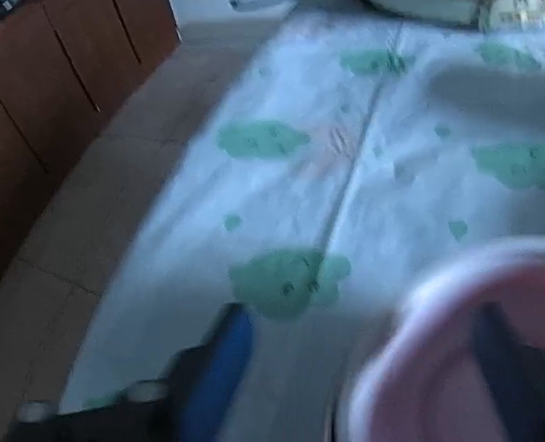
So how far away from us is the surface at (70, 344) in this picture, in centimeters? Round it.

Approx. 123 centimeters.

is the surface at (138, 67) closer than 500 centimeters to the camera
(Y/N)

Y.

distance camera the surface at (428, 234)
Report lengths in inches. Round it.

Approx. 8 inches.

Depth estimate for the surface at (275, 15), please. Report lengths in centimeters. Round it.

Approx. 204 centimeters.

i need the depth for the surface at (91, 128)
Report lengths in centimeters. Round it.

Approx. 187 centimeters.

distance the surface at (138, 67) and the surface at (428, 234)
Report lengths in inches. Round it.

Approx. 87 inches.

